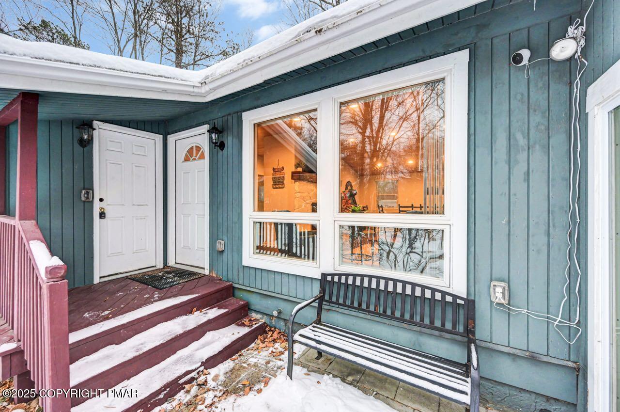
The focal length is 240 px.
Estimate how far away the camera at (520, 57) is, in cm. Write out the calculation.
Edges: (511, 57), (530, 57)
Actual size ≈ 12.6 cm
Size in the image = 530 − 511 = 19 px
Depth = focal length × actual size ÷ size in the image = 240 × 12.6 ÷ 19 = 159.2 cm
